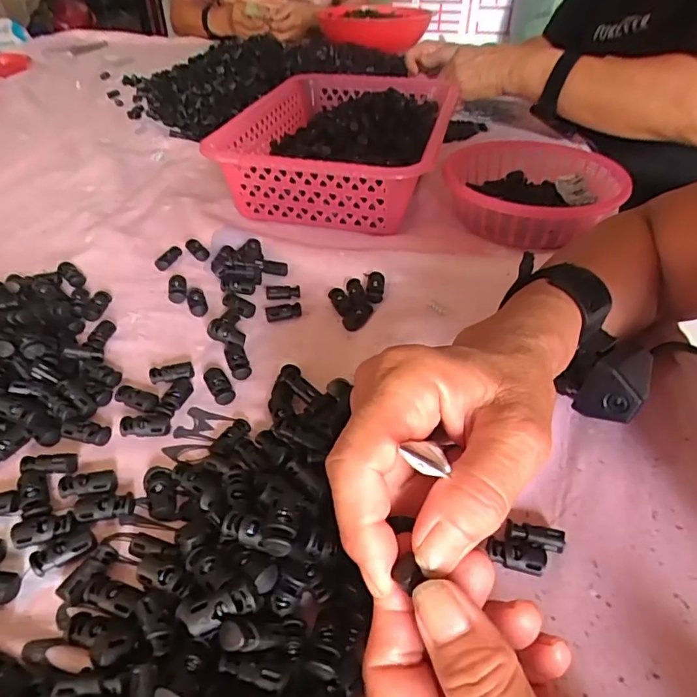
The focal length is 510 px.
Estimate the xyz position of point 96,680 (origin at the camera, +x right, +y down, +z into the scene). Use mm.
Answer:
(-95, 125, 191)

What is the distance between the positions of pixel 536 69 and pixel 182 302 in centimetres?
51.3

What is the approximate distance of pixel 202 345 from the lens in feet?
1.208

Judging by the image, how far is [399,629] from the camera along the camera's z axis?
0.173m

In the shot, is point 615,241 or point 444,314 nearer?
point 615,241

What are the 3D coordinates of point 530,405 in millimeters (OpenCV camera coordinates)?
(70, 22, 195)

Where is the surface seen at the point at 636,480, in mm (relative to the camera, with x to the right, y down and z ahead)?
(161, 74, 283)

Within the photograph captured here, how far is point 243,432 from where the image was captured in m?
0.300

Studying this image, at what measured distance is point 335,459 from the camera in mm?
176

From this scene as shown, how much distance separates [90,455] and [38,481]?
28 millimetres

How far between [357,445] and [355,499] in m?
0.018

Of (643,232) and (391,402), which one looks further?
(643,232)

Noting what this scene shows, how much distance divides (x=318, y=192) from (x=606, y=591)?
14.56 inches

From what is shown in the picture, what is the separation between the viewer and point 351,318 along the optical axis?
38.0 cm

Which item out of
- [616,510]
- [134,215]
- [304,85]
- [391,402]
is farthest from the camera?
[304,85]

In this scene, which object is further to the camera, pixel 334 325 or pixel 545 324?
pixel 334 325

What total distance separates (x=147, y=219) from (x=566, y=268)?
0.391m

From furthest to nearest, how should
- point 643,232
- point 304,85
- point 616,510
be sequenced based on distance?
point 304,85, point 643,232, point 616,510

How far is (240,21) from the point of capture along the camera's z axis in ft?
3.487

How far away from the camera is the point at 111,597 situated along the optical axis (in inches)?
8.92

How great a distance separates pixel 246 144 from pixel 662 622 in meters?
0.514

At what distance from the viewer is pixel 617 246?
1.099 ft

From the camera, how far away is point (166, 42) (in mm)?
1157
